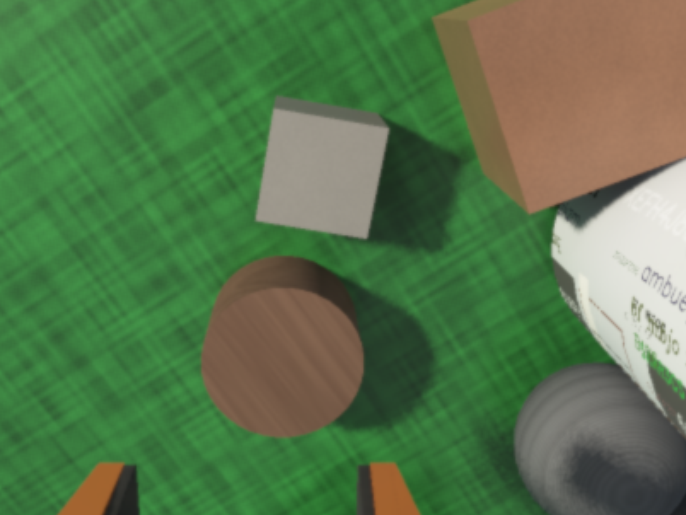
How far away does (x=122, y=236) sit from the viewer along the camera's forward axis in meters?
0.21

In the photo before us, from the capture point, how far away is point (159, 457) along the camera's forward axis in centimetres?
22.6

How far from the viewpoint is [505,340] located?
0.22 m

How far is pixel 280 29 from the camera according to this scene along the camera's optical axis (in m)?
0.19

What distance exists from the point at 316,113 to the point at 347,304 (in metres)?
0.05

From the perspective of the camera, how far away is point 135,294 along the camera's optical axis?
211 mm

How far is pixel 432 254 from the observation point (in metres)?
0.21

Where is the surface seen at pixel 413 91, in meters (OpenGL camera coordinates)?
(0.018, 0.042, -0.199)

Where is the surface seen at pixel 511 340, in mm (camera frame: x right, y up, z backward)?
(46, -22, -221)

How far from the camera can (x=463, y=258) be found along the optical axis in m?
0.21

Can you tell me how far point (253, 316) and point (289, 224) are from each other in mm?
24

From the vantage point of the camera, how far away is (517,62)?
0.16m

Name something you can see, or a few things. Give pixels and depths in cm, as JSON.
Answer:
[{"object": "ball", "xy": [599, 452], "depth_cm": 18.8}, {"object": "block", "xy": [321, 167], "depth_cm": 17.7}, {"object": "cylinder", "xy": [282, 347], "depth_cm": 19.1}]
